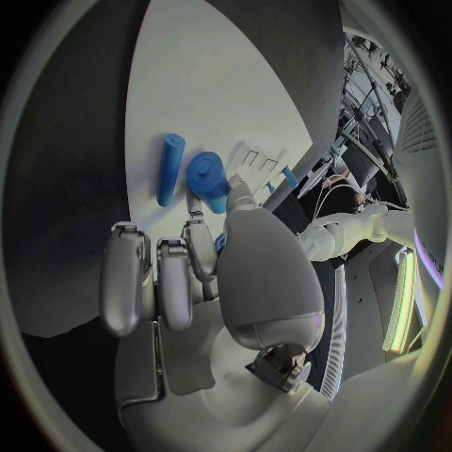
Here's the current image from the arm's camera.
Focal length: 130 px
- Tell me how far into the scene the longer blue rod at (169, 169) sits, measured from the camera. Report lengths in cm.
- 8.1 centimeters
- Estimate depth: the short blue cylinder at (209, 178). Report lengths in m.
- 0.102 meters
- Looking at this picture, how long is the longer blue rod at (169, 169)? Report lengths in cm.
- 5.0 centimeters
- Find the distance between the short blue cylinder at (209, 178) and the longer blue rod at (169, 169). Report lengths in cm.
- 3.3 centimeters
